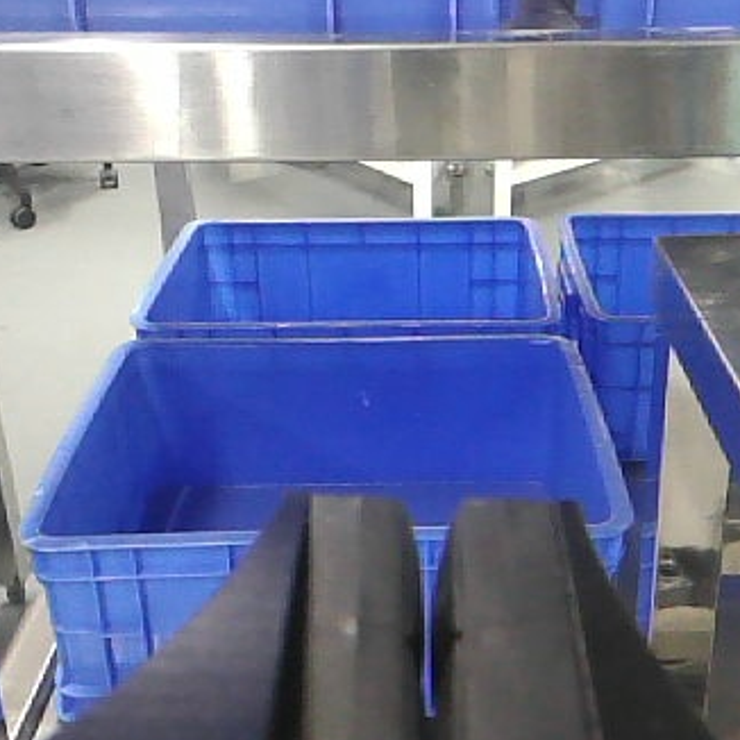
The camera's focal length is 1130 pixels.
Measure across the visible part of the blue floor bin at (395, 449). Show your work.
Actual size ≈ 43.7 cm
Edge pixels: (32, 550), (592, 395)
Apparent size = √((592 - 32)² + (550 - 395)²) = 581 px
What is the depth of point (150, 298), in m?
1.100
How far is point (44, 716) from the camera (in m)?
0.912
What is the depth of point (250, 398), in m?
1.025
